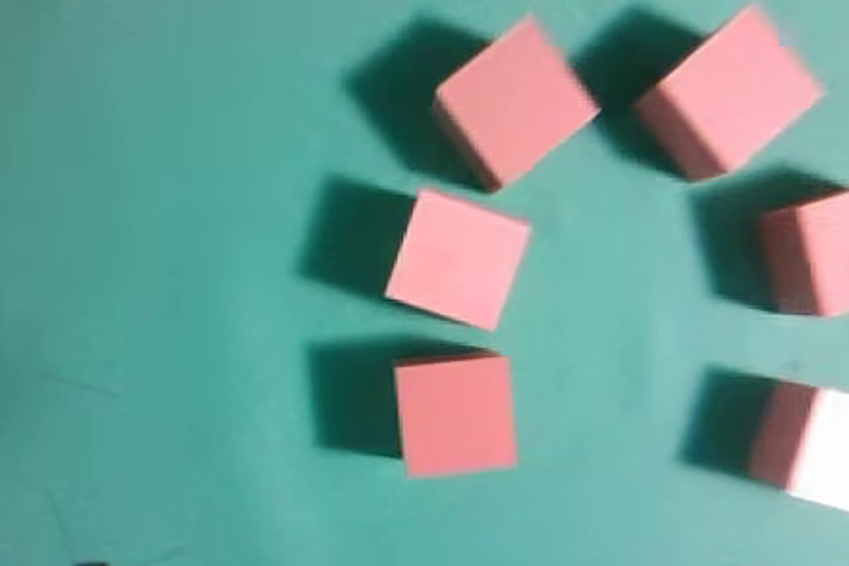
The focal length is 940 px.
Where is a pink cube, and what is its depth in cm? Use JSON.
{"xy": [741, 87], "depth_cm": 24.3}
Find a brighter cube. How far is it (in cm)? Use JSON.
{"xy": [844, 252], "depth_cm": 24.8}
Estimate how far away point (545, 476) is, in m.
0.28
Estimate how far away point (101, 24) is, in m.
0.26
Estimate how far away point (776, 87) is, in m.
0.24
